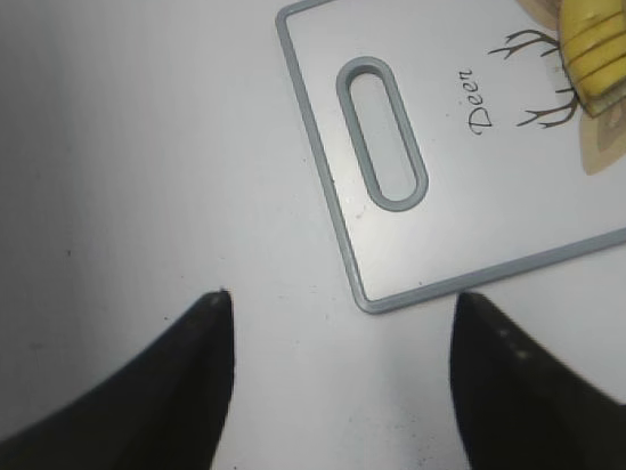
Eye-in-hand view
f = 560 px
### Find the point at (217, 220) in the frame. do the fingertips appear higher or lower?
lower

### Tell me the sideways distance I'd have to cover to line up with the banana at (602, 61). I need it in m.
right by 0.154 m

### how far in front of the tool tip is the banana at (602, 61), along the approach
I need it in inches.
9.1 in

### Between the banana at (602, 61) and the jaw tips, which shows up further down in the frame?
the jaw tips

